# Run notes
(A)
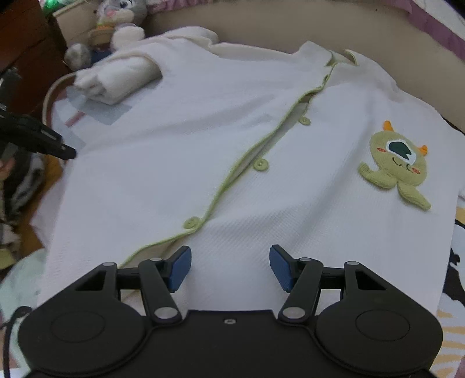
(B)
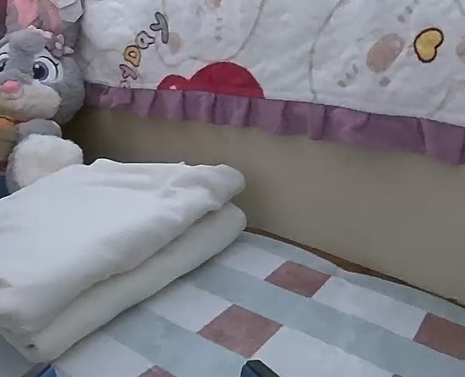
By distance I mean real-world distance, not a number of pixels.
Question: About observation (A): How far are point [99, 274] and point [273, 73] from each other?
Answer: Around 0.405 m

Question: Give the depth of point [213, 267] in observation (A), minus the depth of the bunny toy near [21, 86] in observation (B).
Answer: -0.541 m

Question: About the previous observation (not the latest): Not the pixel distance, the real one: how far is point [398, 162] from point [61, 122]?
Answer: Around 0.714 m

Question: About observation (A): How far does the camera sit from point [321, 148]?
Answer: Around 0.229 m

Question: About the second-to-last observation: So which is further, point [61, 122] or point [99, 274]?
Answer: Point [61, 122]

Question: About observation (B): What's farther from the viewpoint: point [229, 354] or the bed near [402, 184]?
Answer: The bed near [402, 184]

